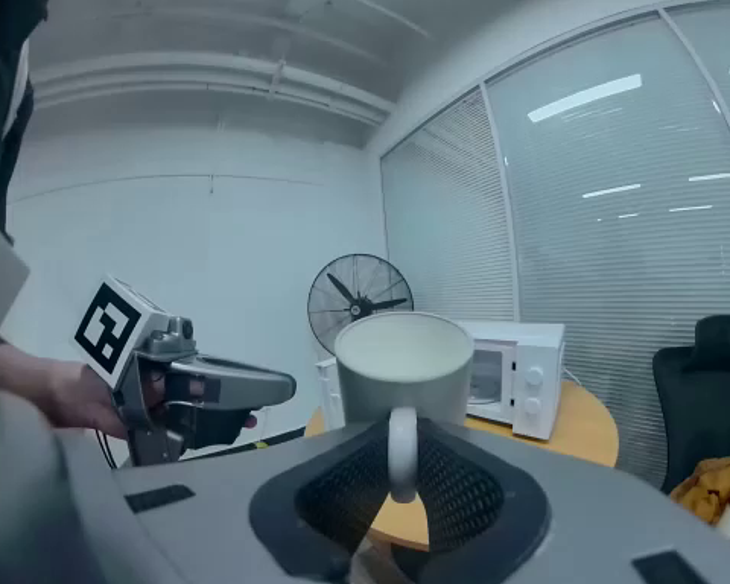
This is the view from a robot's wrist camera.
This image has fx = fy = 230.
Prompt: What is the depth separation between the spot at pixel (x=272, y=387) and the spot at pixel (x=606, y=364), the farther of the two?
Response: 42.5 centimetres.

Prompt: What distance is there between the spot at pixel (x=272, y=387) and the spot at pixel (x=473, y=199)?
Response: 136.3 centimetres.

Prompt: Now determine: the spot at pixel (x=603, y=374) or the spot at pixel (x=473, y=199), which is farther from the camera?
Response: The spot at pixel (x=473, y=199).

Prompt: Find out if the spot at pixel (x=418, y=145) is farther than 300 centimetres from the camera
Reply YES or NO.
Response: NO.

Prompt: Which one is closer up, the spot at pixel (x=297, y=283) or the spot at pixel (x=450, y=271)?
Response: The spot at pixel (x=450, y=271).

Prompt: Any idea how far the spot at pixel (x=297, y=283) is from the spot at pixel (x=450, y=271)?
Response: 115.4 centimetres.

